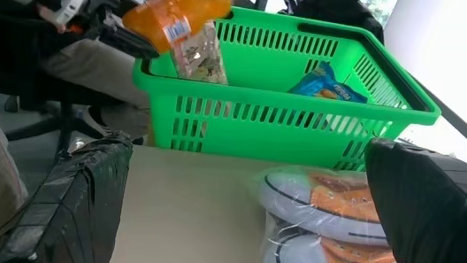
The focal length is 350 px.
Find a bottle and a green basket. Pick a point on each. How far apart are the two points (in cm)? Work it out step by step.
Bottle: pixel (172, 18), depth: about 38.8 cm
Green basket: pixel (248, 118), depth: about 43.7 cm
Difference in the image plane: about 14.2 cm
Depth difference = 43.7 - 38.8 = 4.9 cm
Total distance = sqrt(difference in the image plane^2 + depth difference^2) = sqrt(14.2^2 + 4.9^2) = 15.0 cm
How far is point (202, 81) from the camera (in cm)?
40.2
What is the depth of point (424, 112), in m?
0.44
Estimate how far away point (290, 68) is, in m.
0.66
